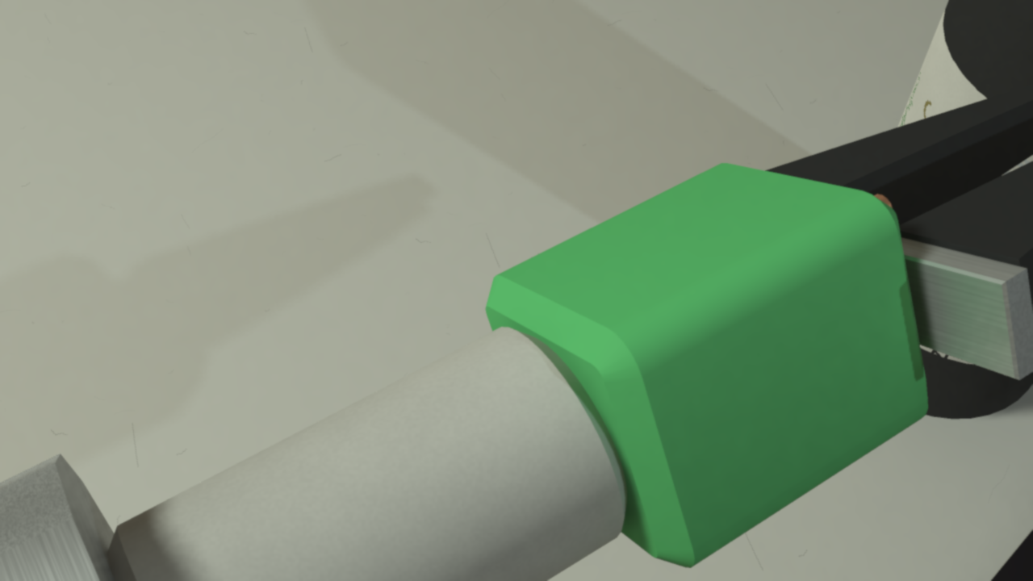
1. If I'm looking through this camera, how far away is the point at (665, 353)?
6.8 in.
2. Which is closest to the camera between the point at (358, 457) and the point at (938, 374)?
The point at (358, 457).
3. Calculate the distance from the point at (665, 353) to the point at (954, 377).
11.1 in.
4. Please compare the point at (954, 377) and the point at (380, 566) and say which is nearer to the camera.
The point at (380, 566).
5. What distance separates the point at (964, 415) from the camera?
17.2 in.
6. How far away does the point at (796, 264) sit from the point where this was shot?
7.2 in.
